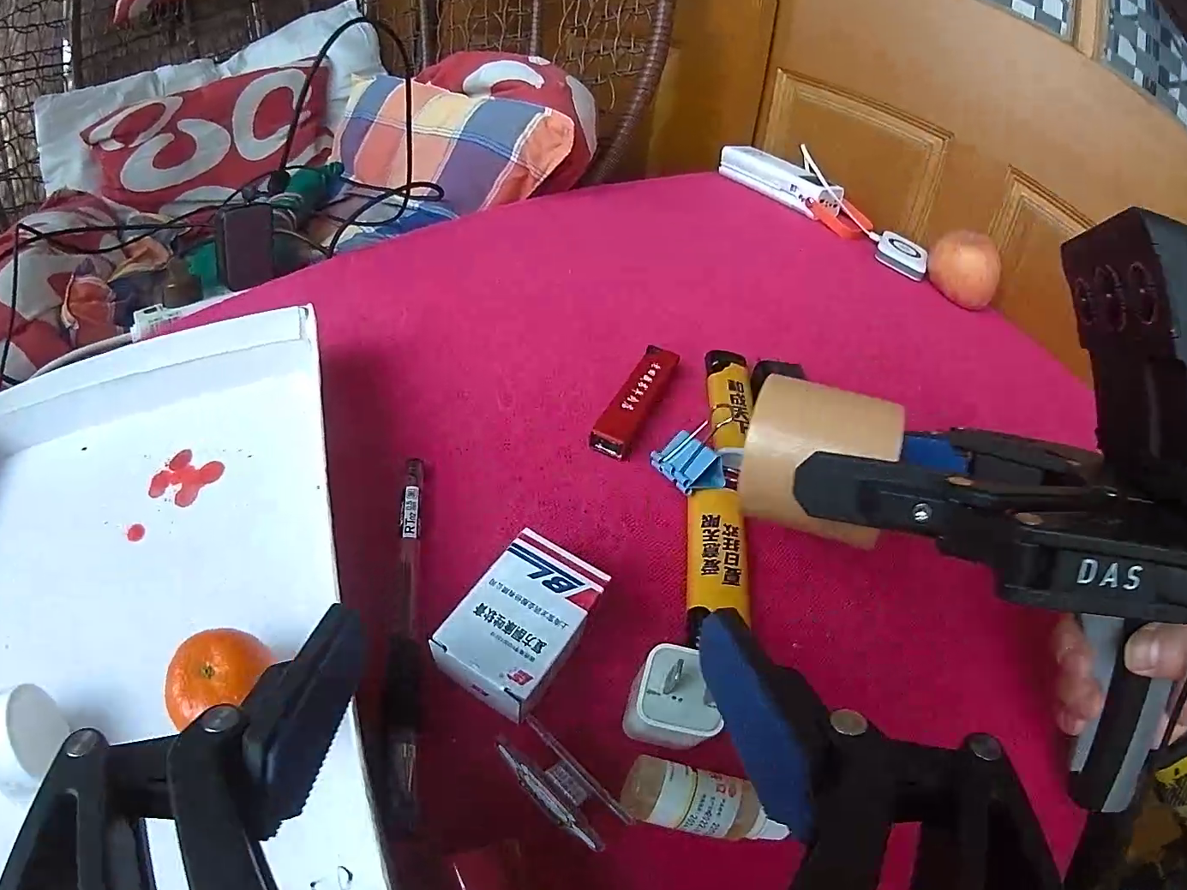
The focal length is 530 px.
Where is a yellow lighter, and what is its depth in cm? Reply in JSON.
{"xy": [716, 544], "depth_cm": 18.9}
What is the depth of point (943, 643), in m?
0.17
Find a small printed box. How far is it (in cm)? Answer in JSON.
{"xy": [517, 625], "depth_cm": 14.5}
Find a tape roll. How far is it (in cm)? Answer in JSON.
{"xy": [797, 416], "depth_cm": 14.1}
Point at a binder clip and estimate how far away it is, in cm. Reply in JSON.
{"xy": [688, 462], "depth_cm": 21.0}
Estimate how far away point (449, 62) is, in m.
0.44
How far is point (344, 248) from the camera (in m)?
0.43
